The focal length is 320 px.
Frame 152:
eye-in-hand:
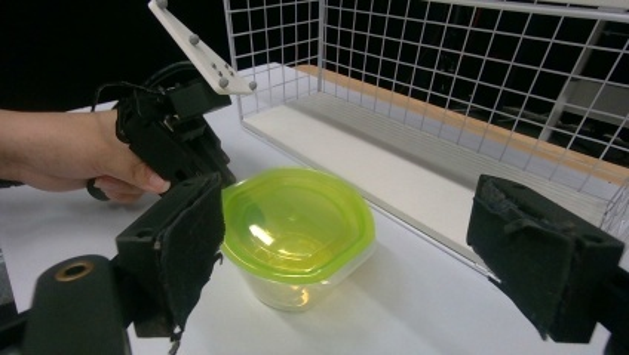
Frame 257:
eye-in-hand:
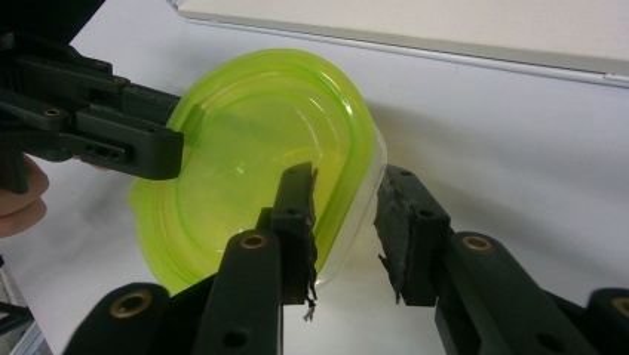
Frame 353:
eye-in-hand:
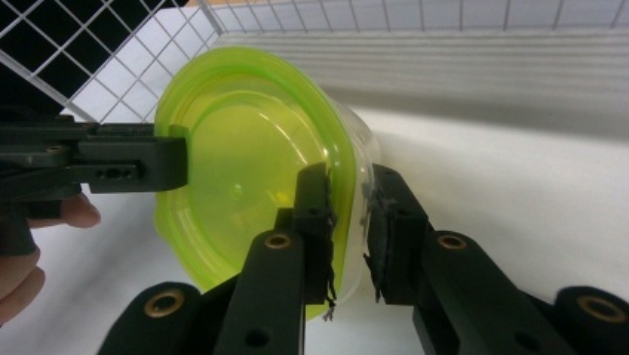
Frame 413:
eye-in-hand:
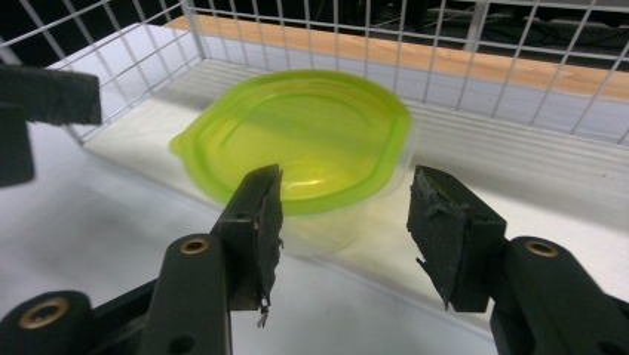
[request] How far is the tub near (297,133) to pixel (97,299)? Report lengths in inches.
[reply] 5.9 inches.
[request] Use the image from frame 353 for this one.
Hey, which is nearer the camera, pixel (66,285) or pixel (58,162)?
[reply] Pixel (58,162).
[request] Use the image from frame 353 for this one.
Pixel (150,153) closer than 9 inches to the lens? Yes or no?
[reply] Yes.
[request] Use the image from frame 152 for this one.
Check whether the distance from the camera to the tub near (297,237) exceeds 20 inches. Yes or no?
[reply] No.
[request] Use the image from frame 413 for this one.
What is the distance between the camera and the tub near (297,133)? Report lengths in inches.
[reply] 6.6 inches.
